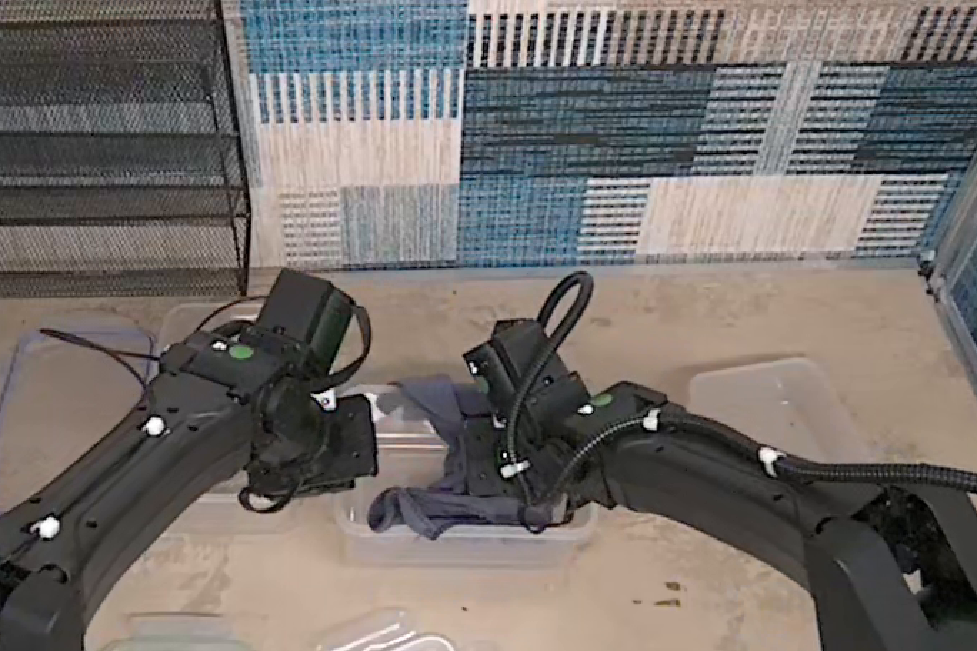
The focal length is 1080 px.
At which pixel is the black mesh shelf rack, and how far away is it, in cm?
(80, 136), 112.2 cm
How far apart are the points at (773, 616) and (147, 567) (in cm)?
56.7
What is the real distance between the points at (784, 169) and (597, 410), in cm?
58.3
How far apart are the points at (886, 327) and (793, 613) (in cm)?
38.9
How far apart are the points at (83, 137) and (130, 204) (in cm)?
9.2
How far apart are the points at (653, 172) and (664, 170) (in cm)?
1.2
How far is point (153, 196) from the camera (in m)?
1.183
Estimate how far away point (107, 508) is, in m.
0.554
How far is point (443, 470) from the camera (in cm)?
99.8
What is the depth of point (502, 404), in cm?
80.0
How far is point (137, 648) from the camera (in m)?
0.939
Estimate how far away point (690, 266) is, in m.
1.262
